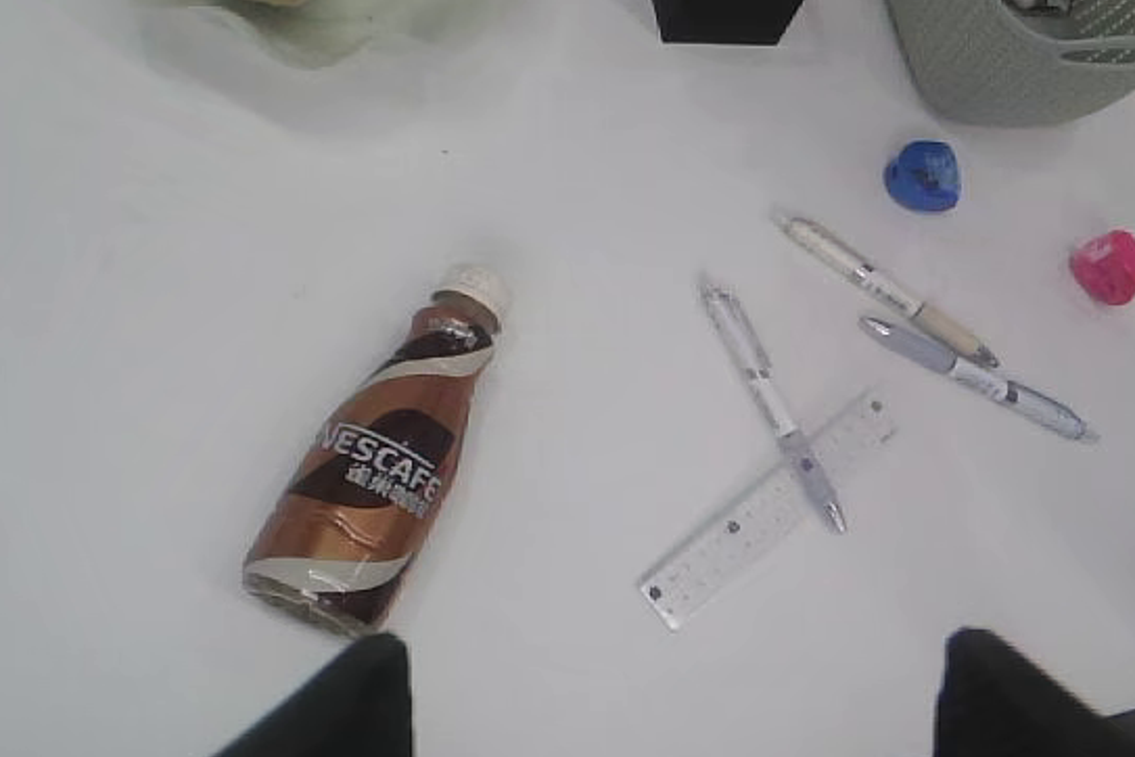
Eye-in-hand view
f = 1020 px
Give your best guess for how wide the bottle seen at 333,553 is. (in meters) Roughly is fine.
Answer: 0.05
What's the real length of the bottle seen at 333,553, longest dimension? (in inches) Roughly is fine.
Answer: 7
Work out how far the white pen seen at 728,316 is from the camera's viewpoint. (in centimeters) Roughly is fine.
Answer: 52
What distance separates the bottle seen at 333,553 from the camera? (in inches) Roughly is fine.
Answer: 15
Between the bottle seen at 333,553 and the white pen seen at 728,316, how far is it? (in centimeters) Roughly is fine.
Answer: 23
